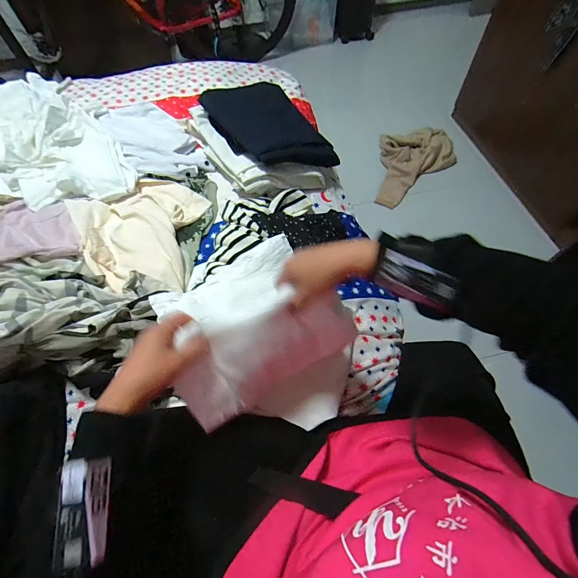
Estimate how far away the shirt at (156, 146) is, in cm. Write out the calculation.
Endpoints: (98, 117), (214, 169)
Actual span ≈ 33.0 cm
Span in the image = √((214 − 98)² + (169 − 117)²) = 127 px
Focal length ≈ 320 px
Depth = focal length × actual span / span in the image = 320 × 33.0 / 127 = 83.1 cm
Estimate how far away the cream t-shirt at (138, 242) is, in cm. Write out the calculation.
Endpoints: (65, 204), (211, 204)
Actual span ≈ 31.2 cm
Span in the image = 211 − 65 = 146 px
Depth = focal length × actual span / span in the image = 320 × 31.2 / 146 = 68.4 cm
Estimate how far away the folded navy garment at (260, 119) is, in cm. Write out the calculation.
Endpoints: (199, 97), (339, 163)
Actual span ≈ 39.5 cm
Span in the image = √((339 − 199)² + (163 − 97)²) = 155 px
Depth = focal length × actual span / span in the image = 320 × 39.5 / 155 = 81.5 cm
